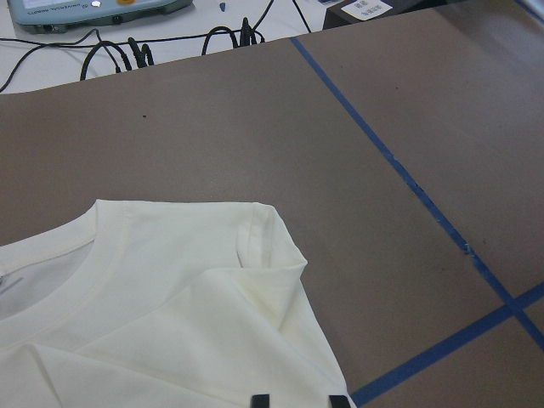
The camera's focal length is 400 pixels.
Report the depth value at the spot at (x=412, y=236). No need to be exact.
approximately 0.35 metres
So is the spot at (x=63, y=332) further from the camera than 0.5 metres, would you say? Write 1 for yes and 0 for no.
0
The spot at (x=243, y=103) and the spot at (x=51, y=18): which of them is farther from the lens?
the spot at (x=51, y=18)
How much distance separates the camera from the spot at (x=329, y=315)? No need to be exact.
approximately 0.31 metres
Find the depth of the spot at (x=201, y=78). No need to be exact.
approximately 0.45 metres
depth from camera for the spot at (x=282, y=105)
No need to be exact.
approximately 0.44 metres
